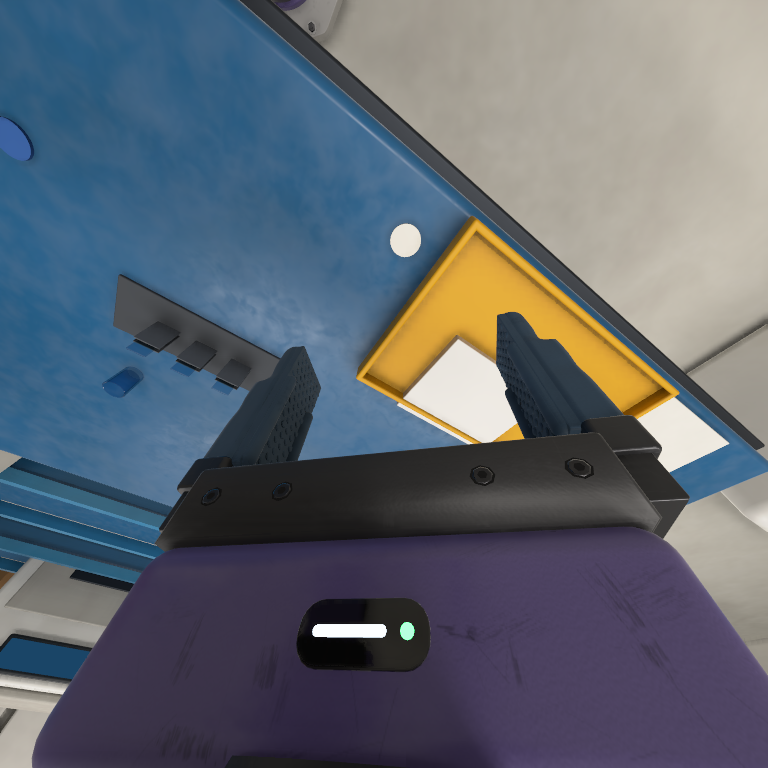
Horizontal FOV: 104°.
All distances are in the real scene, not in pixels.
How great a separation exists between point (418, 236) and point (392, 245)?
35 mm

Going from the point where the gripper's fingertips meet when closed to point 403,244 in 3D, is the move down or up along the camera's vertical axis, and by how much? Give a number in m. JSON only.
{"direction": "up", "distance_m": 0.169}

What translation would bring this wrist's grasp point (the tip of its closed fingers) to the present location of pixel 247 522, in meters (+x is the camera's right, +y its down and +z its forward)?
(-0.037, 0.044, -0.091)

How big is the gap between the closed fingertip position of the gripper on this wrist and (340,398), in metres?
0.417

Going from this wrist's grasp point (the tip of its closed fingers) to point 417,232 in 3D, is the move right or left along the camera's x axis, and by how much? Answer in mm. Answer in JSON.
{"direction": "right", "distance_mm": 35}

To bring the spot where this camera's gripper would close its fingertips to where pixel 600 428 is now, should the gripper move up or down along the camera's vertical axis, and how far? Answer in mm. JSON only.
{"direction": "down", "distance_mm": 26}

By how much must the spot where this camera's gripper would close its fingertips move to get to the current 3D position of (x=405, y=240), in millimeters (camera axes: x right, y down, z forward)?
(20, -172, 234)

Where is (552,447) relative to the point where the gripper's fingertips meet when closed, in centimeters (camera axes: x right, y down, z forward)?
(2.6, 2.8, -9.2)

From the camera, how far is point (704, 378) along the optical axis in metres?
1.365

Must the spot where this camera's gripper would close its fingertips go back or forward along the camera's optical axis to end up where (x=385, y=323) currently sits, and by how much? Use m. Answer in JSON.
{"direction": "forward", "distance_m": 0.310}

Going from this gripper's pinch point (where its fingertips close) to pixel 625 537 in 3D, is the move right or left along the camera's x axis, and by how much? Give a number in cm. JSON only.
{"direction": "right", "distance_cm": 2.8}

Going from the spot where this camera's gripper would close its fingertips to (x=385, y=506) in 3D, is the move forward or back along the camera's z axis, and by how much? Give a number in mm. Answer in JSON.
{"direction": "back", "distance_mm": 95}

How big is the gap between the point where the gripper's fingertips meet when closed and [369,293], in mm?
308

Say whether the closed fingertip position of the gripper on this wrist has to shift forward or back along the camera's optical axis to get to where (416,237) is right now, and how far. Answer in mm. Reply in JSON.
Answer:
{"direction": "forward", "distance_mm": 232}

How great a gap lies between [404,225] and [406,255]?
3.6 cm

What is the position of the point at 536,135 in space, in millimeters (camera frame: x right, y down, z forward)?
(499, -814, 970)

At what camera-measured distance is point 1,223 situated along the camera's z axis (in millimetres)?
403

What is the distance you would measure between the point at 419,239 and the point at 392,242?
35mm

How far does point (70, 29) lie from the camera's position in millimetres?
293

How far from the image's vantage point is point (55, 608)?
2.580 meters
